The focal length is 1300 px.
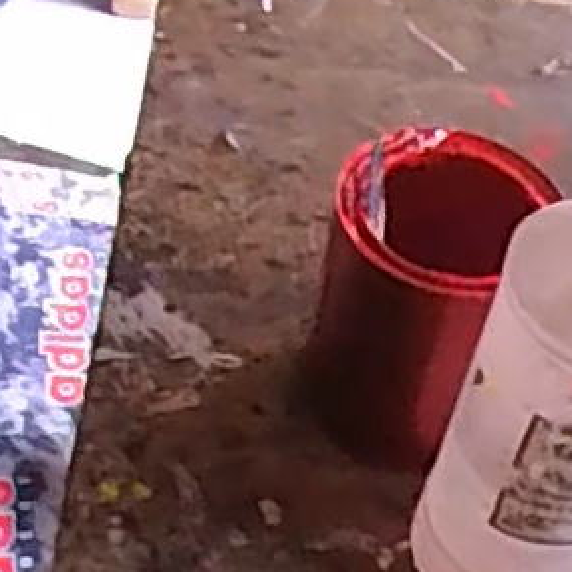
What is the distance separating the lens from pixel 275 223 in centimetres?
78.3

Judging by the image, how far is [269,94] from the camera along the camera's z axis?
86.3 cm

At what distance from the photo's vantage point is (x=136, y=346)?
70.3cm

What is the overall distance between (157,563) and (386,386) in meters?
0.143

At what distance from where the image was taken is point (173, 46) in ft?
2.871

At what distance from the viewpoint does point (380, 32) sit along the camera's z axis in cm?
93.0

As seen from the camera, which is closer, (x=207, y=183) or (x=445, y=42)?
(x=207, y=183)

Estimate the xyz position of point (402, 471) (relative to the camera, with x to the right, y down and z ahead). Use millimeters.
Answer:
(57, 92, 655)

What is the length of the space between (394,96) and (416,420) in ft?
0.981

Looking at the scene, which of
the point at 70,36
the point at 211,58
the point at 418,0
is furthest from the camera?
the point at 70,36

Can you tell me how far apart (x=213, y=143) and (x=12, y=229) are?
2.636ft

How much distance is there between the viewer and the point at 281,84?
87.7cm

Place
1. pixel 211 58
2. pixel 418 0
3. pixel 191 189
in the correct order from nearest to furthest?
pixel 191 189
pixel 211 58
pixel 418 0

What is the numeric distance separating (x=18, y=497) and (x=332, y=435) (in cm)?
72.2

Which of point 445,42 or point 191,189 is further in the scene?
point 445,42

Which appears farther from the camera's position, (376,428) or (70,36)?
(70,36)

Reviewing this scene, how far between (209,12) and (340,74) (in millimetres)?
107

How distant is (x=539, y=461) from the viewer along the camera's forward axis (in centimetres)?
52.3

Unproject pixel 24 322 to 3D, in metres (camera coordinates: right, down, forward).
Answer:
(-0.303, 0.043, 1.492)

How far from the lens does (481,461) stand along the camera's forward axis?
54.5 centimetres

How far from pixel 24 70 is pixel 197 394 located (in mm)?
1284

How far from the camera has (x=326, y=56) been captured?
902mm

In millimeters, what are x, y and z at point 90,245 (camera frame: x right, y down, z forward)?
(-242, -50, 1594)
